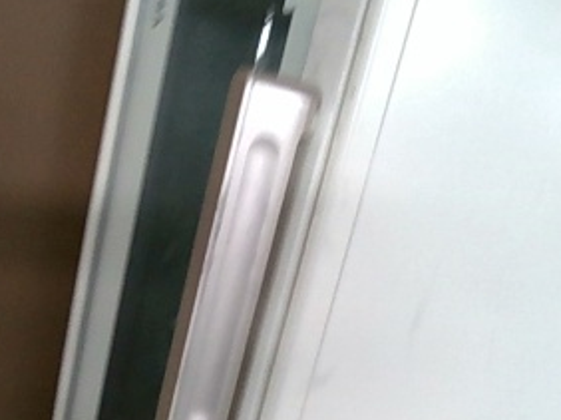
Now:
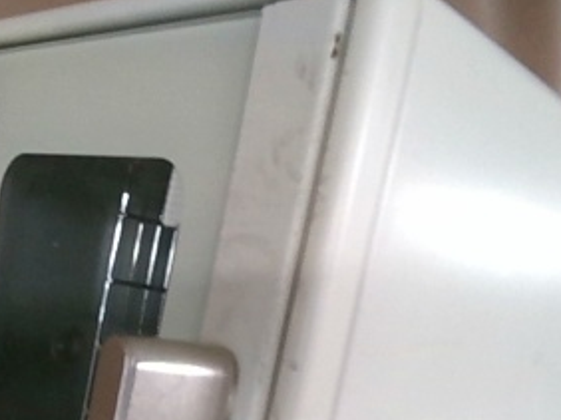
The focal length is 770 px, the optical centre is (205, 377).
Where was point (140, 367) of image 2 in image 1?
[256, 87]
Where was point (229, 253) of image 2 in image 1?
[323, 23]
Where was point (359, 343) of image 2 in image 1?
[404, 83]
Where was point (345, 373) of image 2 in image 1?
[392, 103]
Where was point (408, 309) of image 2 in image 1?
[449, 65]
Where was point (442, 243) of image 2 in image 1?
[481, 18]
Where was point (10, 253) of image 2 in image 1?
[183, 46]
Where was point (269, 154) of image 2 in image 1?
out of view
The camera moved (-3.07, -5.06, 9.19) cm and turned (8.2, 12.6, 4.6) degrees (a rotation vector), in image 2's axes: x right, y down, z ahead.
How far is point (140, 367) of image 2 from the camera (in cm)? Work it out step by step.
In image 1: (256, 87)
Lens distortion: small
Corrected for the turn = (256, 87) rotated by (-8.2, -12.6, -4.6) degrees = (68, 208)
Disparity in y = 208 - 367 = -159 px
Pixels from centre = 208 - 377 = -169 px
Depth = (focal length * move down - pixels from centre * move ahead) / disparity = (770 * (-5.06) - (-169) * 9.19) / (-159) = (-3896.2 - (-1553.11)) / (-159) = -2343.09 / (-159) = 14.7 cm
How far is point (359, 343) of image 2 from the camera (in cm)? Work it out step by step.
In image 1: (404, 83)
Lens distortion: small
Corrected for the turn = (404, 83) rotated by (-8.2, -12.6, -4.6) degrees = (208, 203)
Disparity in x = 208 - 359 = -151 px
Pixels from centre = 208 - 205 = 3 px
Depth = (focal length * move right - pixels from centre * move ahead) / disparity = (770 * (-3.07) - 3 * 9.19) / (-151) = (-2363.9 - 27.57) / (-151) = -2391.47 / (-151) = 15.8 cm
